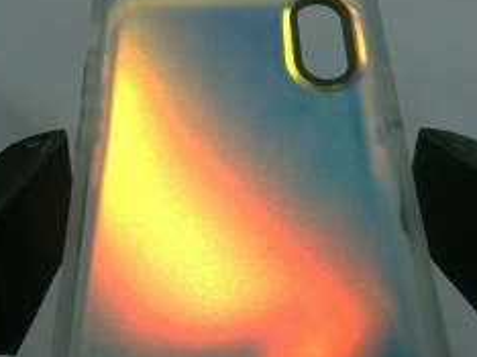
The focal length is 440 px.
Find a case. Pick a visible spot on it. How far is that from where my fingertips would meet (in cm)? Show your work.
Where the fingertips would meet: pixel (244, 190), depth: about 11.2 cm
Case: pixel (227, 125), depth: about 9.3 cm
Ahead = object depth - fingertip depth = 9.3 - 11.2 = -1.9 cm
Right of the fingertips: about -0.5 cm
Down from the fingertips: about -1.5 cm
Distance = sqrt(ahead^2 + right^2 + down^2) = sqrt((-1.9)^2 + (-0.5)^2 + (-1.5)^2) = 2.5 cm
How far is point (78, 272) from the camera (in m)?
0.08
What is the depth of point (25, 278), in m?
0.07
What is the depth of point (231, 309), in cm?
7.8
